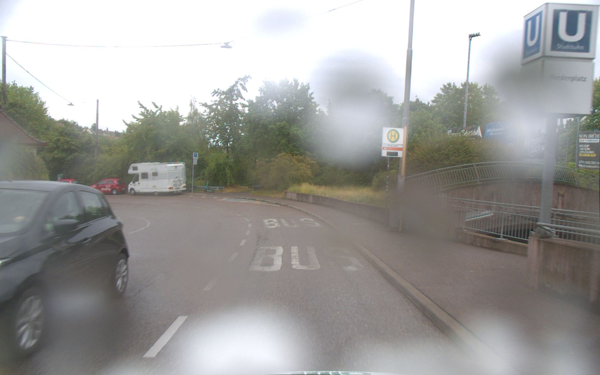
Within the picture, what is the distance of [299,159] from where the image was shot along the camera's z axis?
139ft

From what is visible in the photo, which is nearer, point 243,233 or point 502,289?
point 502,289

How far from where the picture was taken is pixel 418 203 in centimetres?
1719

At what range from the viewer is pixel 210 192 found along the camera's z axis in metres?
47.4

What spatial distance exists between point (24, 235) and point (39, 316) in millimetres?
758

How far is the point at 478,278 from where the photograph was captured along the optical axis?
8.17 m

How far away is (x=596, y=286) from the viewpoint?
20.0 ft

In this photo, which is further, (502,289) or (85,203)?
(502,289)

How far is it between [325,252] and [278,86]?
35.6 m

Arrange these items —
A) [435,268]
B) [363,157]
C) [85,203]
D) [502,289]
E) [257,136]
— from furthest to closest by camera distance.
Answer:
1. [363,157]
2. [257,136]
3. [435,268]
4. [502,289]
5. [85,203]

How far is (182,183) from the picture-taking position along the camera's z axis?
156 feet

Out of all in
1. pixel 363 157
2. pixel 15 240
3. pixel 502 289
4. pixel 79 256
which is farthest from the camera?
pixel 363 157

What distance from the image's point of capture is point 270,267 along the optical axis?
32.9ft

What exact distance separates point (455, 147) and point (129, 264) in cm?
1595

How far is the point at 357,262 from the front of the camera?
10.7 metres

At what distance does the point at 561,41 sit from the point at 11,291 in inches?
285

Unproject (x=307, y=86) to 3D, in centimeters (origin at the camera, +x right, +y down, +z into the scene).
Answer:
(27, -908, 4885)

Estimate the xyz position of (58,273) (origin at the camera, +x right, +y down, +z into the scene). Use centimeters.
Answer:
(-255, 88, 522)

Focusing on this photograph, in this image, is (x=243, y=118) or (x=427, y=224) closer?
(x=427, y=224)

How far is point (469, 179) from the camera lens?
2063 cm

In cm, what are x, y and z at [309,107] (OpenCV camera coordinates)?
(46, -697, 4768)

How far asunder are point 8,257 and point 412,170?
1782 cm

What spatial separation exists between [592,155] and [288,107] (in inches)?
1057
